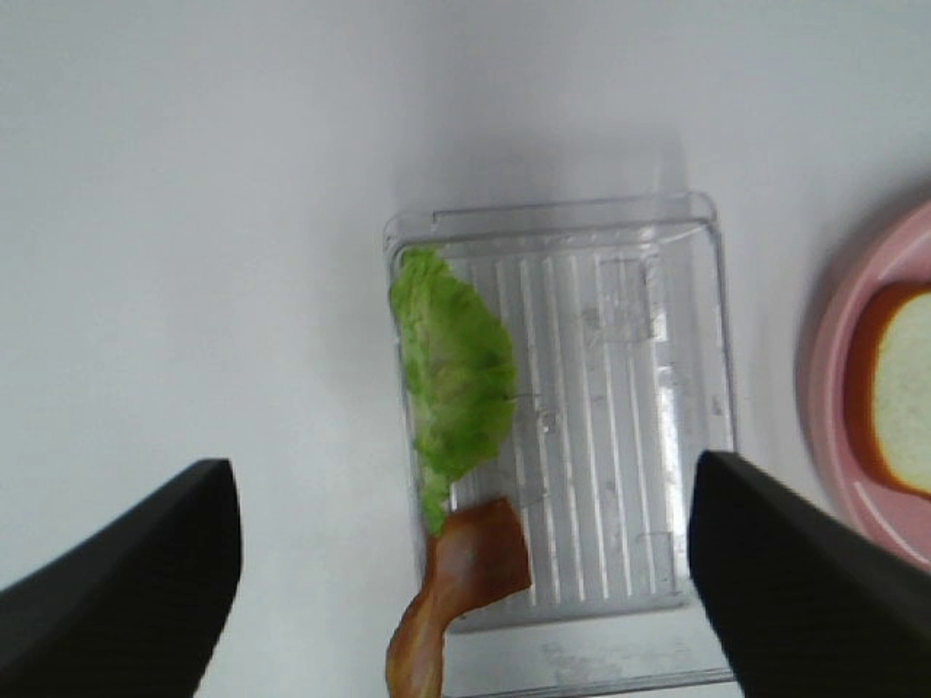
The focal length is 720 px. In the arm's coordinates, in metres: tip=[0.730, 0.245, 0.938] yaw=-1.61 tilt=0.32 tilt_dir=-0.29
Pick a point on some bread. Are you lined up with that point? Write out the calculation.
Bread: at (888, 384)
Going straight down, the gripper lands at: (422, 382)
Offset right in the picture ~ 0.206 m
Offset up in the picture ~ -0.005 m
Picture right, in the arm's axes = (cos(yaw), sin(yaw)) = (cos(-1.61), sin(-1.61)) = (-0.039, -0.999)
Picture up, in the arm's axes = (-sin(yaw), cos(yaw)) = (0.999, -0.039)
Move = offset right * picture right + offset up * picture up = 0.206 * (-0.039, -0.999) + (-0.005) * (0.999, -0.039) = (-0.013, -0.206) m
Target = tip + move = (0.730, 0.245) + (-0.013, -0.206) = (0.717, 0.039) m
Distance to move = sqrt((-0.013)**2 + (-0.206)**2) = 0.206 m
Lined up (within 0.02 m)? 0.206 >= 0.02, so no
